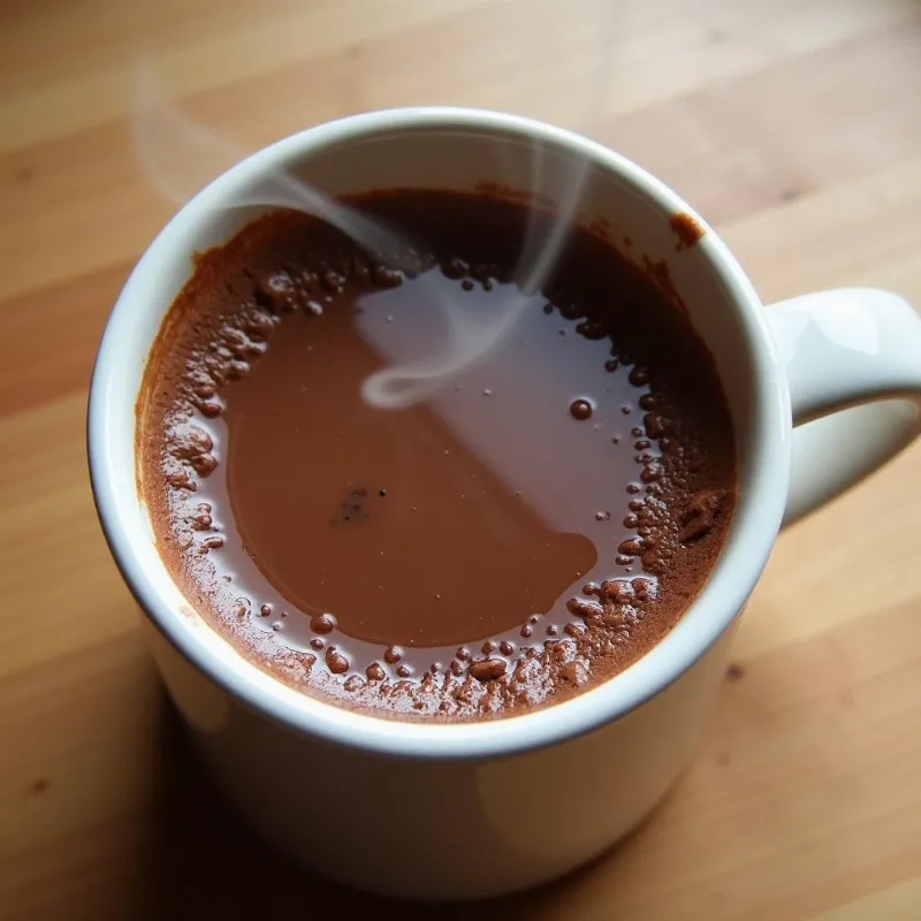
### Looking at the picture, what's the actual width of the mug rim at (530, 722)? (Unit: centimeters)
The mug rim at (530, 722): about 8.0cm.

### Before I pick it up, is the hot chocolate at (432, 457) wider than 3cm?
yes

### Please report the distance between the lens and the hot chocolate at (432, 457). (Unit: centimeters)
Estimated at 24.7cm.

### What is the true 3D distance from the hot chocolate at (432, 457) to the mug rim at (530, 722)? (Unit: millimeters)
Estimated: 49mm.

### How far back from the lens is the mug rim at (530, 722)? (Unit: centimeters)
Close to 20.8cm.

